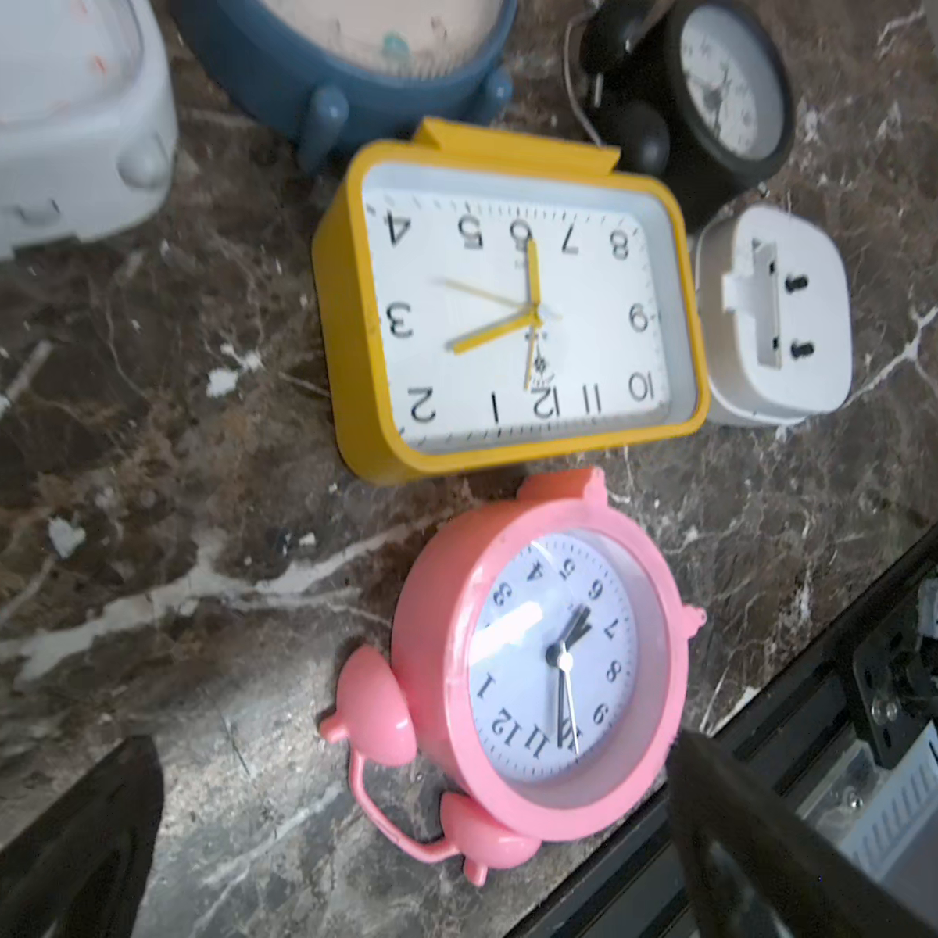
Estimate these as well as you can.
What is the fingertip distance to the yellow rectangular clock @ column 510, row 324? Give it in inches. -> Looks like 5.4 inches.
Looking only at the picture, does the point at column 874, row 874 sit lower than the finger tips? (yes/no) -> Yes.
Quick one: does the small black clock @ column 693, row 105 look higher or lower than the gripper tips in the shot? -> The small black clock @ column 693, row 105 is higher in the shot.
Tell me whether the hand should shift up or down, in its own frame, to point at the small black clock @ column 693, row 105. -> To aim directly at the small black clock @ column 693, row 105, the end effector must shift, in its own frame, up.
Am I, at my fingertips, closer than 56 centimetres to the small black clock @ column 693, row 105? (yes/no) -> yes
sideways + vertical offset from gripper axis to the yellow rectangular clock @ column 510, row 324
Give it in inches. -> It's 1.3 inches to the right and 1.9 inches up.
